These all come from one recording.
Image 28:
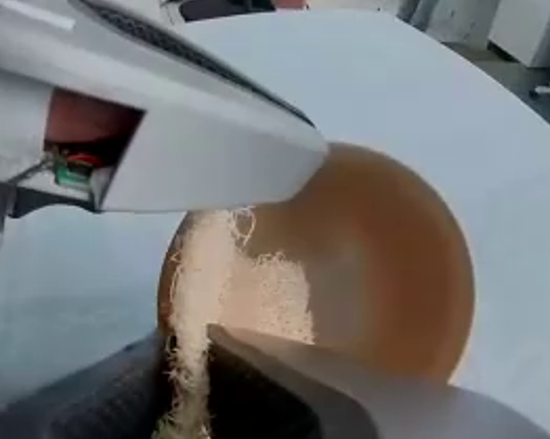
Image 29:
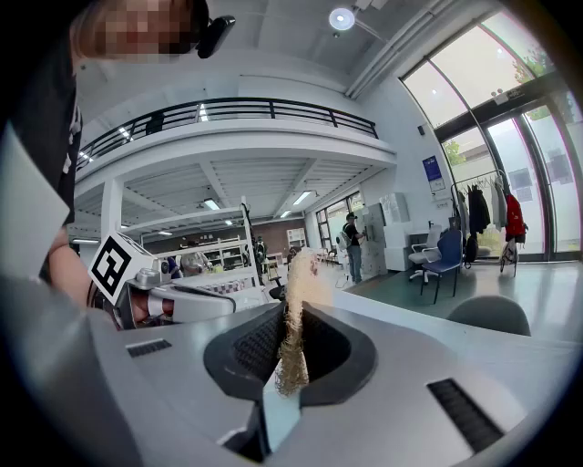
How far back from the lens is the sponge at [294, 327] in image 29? Depth: 8.4 cm.
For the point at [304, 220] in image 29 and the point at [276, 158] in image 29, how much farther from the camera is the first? 310.6 cm more distance.
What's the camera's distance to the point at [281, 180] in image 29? 334.2 cm from the camera.
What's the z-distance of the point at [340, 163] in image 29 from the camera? Around 301.1 cm.
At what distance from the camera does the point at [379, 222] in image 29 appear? Estimated at 302.1 cm.
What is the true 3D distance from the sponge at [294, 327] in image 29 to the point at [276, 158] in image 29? The distance is about 279.2 cm.
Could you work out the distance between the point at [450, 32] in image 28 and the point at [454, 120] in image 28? Approximately 353.3 cm.
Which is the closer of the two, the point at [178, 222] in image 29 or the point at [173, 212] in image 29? I'd say the point at [178, 222] in image 29.
